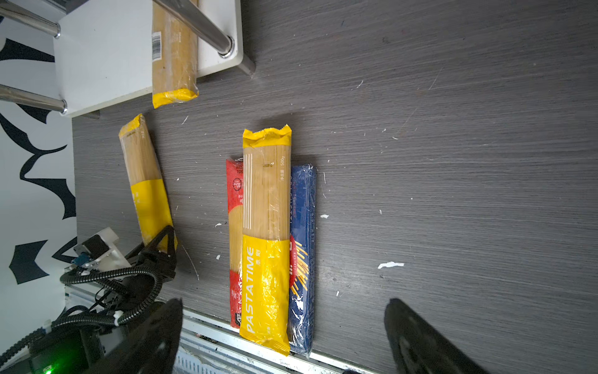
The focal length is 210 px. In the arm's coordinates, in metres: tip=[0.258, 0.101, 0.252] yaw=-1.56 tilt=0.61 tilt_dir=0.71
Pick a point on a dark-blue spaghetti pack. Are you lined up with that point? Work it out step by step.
Dark-blue spaghetti pack: at (300, 328)
Going straight down, the gripper lands at: (356, 222)
Offset right in the picture ≈ -0.078 m
Offset up in the picture ≈ -0.153 m
Picture right, in the arm's axes = (cos(yaw), sin(yaw)) = (cos(-1.56), sin(-1.56)) = (0.011, -1.000)
Picture up, in the arm's axes = (-sin(yaw), cos(yaw)) = (1.000, 0.011)
Move = offset right × picture right + offset up × picture up = -0.078 × (0.011, -1.000) + (-0.153) × (1.000, 0.011) = (-0.154, 0.076) m
Target = tip + move = (0.258, 0.101) + (-0.154, 0.076) = (0.104, 0.177) m
Distance to move = √((-0.154)² + 0.076²) = 0.172 m
Lined up (within 0.02 m)? 0.172 ≥ 0.02, so no
